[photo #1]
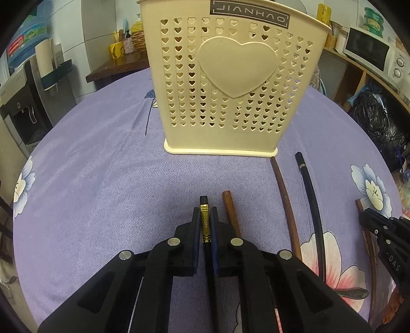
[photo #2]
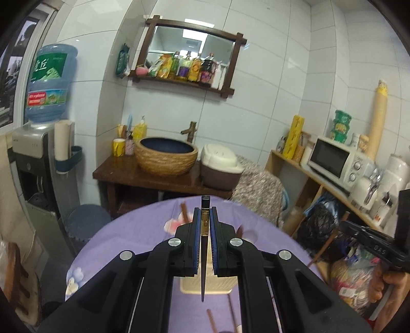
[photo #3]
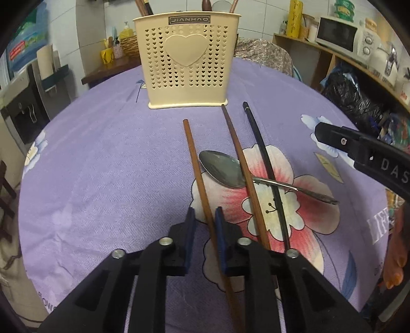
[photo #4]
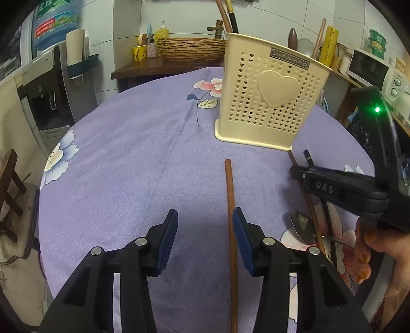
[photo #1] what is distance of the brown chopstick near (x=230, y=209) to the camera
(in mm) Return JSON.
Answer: {"answer_mm": 129}
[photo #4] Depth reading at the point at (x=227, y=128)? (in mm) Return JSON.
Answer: {"answer_mm": 220}
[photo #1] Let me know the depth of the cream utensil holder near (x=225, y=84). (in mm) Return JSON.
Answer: {"answer_mm": 105}
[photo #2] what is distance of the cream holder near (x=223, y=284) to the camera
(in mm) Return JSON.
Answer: {"answer_mm": 291}
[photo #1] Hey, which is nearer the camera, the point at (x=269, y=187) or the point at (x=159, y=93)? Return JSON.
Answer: {"answer": "point at (x=159, y=93)"}
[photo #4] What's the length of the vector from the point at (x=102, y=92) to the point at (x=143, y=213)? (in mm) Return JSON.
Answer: {"answer_mm": 908}
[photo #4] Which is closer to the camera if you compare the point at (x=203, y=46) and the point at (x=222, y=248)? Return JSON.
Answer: {"answer": "point at (x=222, y=248)"}
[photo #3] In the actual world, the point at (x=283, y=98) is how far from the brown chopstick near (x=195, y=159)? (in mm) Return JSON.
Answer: {"answer_mm": 262}
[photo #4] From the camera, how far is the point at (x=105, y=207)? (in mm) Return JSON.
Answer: {"answer_mm": 143}
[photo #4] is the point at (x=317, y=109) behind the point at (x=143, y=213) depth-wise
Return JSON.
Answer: {"answer": true}
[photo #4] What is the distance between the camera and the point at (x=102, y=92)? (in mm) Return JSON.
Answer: {"answer_mm": 683}
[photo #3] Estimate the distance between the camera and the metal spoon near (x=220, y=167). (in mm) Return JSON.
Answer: {"answer_mm": 150}
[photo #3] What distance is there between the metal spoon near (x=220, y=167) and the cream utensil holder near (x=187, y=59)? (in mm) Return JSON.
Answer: {"answer_mm": 157}
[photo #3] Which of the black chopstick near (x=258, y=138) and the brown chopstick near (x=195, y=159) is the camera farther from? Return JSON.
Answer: {"answer": "black chopstick"}
